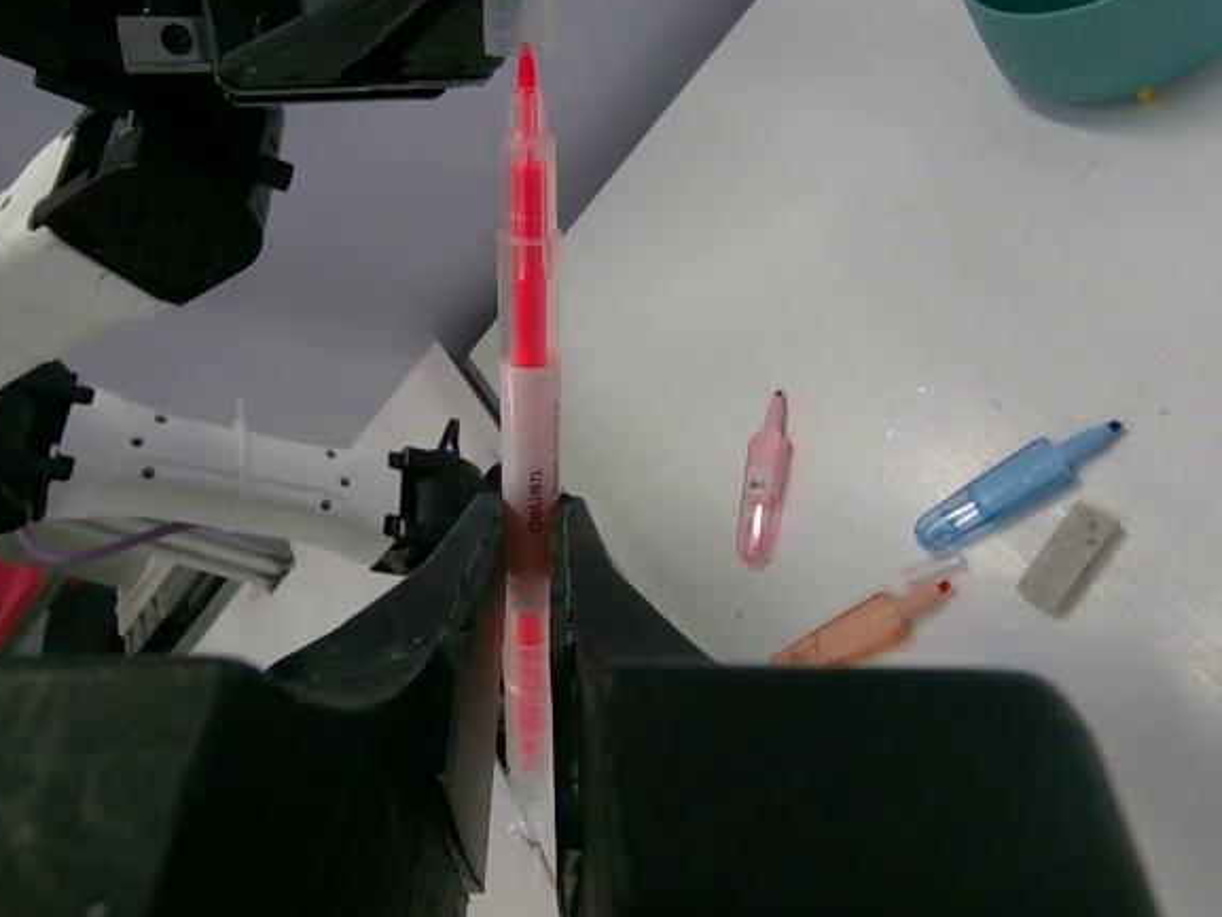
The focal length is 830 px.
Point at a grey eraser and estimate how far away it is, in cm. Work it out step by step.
Pixel: (1087, 530)
Opposite edges: (1037, 604), (1100, 510)
Size in the image = sqrt((1100 - 1037)^2 + (604 - 510)^2) = 113 px
True size ≈ 5.4 cm
Distance = focal length * true size / size in the image = 830 * 5.4 / 113 = 39.7 cm
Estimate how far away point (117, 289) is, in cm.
31.4
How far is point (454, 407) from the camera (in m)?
0.79
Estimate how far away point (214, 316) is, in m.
0.74
